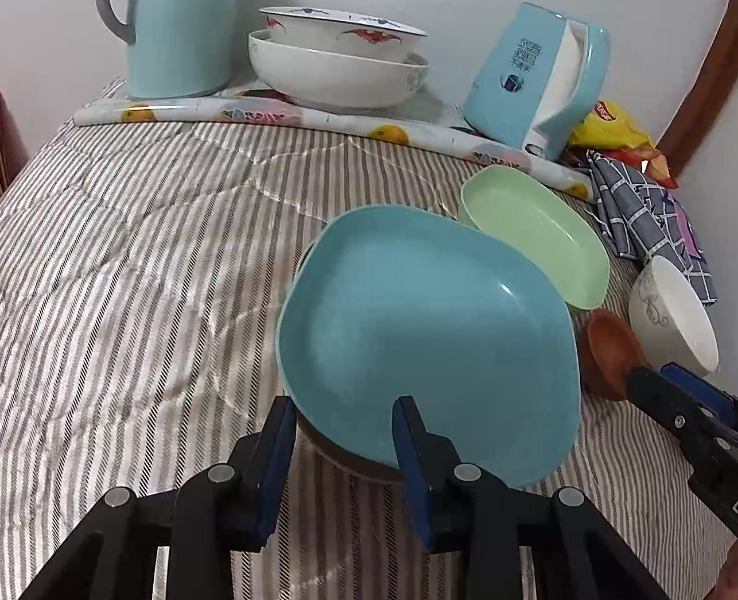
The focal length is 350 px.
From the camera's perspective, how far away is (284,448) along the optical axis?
0.094 meters

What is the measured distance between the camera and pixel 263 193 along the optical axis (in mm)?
240

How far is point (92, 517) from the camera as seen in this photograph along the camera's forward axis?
0.163ft

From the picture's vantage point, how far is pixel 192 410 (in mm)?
144

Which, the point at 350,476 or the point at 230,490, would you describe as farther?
the point at 350,476

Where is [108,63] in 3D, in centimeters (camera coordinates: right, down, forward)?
(-36.6, -35.5, 31.8)

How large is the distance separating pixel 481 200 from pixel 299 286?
20.3cm

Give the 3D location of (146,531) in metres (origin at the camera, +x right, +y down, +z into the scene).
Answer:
(-0.051, 0.054, 0.056)

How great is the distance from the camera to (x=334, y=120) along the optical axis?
0.296 meters

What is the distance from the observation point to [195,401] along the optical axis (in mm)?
147

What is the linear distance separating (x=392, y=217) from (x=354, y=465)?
0.127 m

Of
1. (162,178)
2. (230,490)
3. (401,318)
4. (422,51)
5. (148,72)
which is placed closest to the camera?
(230,490)

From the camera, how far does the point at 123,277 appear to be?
0.172m

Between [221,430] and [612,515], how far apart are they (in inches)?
9.69

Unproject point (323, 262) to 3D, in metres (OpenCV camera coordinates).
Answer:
(-0.022, -0.018, 0.168)

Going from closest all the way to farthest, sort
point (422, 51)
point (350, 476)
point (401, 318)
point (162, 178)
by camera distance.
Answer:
1. point (350, 476)
2. point (401, 318)
3. point (162, 178)
4. point (422, 51)

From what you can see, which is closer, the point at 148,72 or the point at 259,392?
the point at 259,392

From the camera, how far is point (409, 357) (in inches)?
6.30

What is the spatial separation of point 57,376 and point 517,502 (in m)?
0.207

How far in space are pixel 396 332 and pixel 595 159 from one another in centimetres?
37.2

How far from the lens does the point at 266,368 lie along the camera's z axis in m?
0.167

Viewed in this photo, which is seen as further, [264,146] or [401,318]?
[264,146]

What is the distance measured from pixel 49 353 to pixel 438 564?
0.229 m
